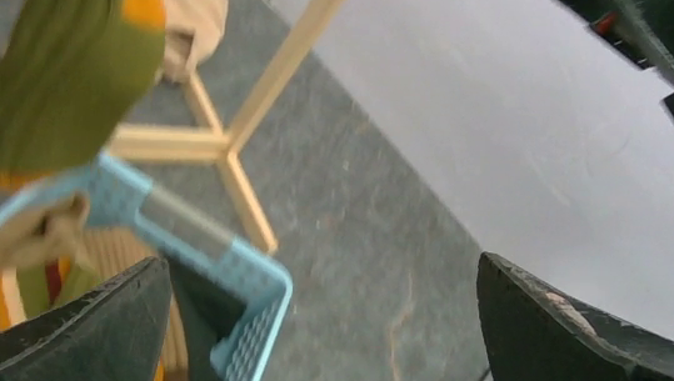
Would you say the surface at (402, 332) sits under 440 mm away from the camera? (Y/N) N.
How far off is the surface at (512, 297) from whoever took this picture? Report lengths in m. 0.118 m.
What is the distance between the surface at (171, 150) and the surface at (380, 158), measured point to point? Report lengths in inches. 14.5 in.
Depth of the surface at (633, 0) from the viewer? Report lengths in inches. 8.5 in.
